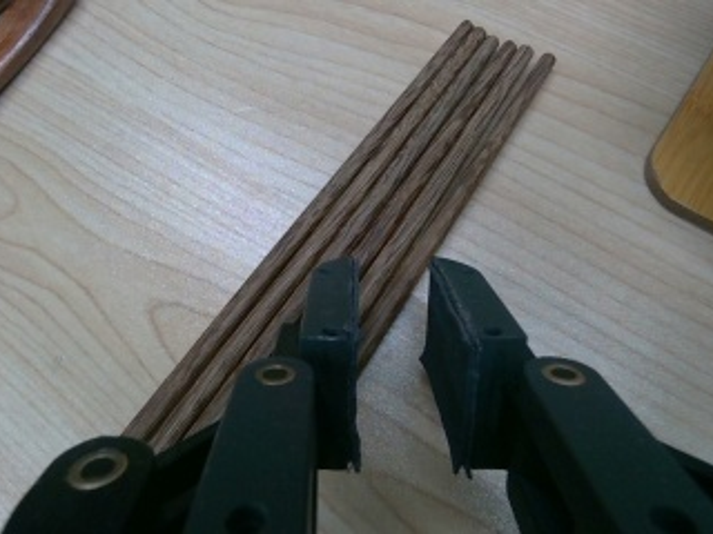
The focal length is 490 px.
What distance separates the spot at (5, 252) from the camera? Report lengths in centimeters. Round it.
approx. 13cm

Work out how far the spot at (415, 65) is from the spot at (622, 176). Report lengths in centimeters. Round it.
approx. 7cm

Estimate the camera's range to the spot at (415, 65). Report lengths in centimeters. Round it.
approx. 15cm

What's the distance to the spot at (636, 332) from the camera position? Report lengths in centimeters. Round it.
approx. 12cm

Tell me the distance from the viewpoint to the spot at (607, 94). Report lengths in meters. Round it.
approx. 0.14m

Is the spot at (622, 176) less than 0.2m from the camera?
yes

